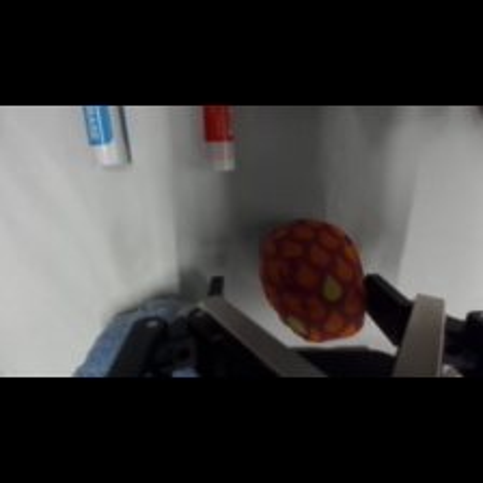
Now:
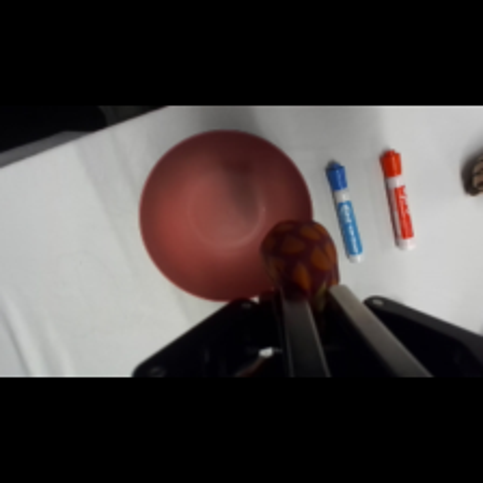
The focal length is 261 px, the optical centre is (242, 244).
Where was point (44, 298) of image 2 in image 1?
out of view
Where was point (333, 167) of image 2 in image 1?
out of view
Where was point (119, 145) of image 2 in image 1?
out of view
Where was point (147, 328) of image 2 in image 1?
out of view
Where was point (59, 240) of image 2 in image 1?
out of view
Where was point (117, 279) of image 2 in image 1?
out of view
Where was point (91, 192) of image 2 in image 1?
out of view
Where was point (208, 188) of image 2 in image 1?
out of view
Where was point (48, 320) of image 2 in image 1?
out of view
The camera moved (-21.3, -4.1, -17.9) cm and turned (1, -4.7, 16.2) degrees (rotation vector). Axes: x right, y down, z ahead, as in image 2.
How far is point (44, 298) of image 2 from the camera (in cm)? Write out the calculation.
Same point in image 1: out of view, so can't triangulate
Depth ≈ 33.9 cm
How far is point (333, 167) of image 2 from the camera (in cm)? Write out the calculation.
Same point in image 1: out of view, so can't triangulate
Depth ≈ 30.0 cm
